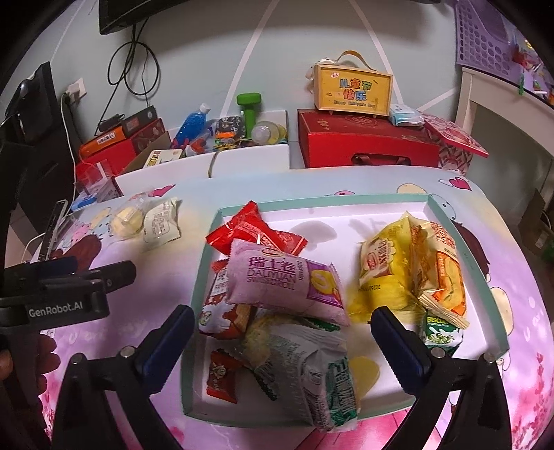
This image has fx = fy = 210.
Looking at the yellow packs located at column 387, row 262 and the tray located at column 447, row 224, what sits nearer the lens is the yellow packs.
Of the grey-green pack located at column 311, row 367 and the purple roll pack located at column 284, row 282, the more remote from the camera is the purple roll pack.
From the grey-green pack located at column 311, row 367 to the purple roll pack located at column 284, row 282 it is 2.5 inches.
